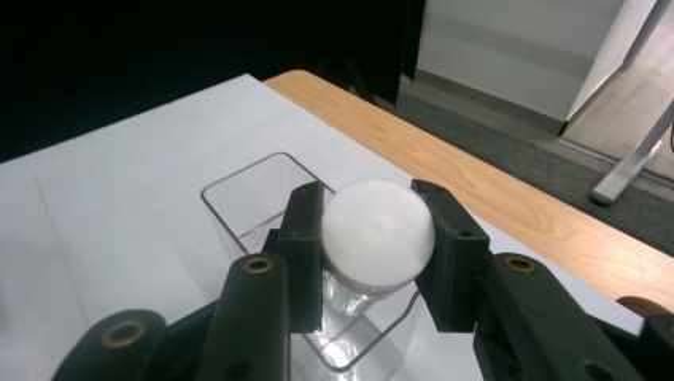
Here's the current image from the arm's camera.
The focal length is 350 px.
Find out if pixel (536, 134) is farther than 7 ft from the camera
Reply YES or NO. NO.
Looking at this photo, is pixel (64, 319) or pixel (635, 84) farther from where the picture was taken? Pixel (635, 84).
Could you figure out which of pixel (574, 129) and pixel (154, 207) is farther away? Pixel (574, 129).
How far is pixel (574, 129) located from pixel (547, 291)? 5.8 ft.
